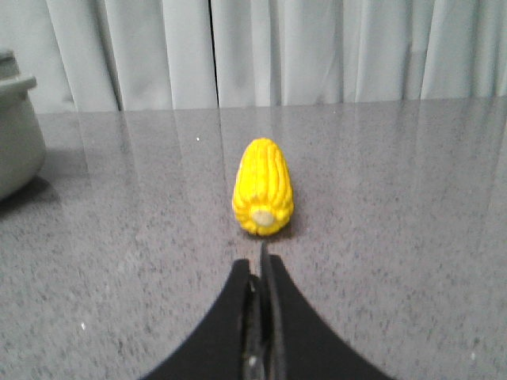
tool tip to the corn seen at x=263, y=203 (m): 0.191
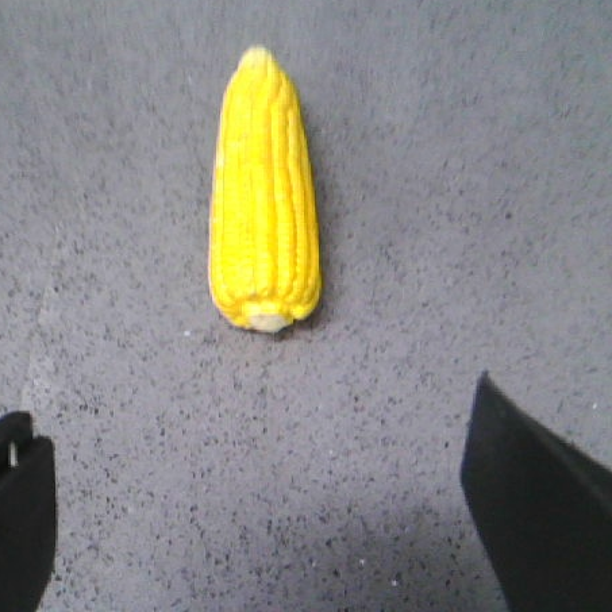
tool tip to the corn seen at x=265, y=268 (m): 0.171
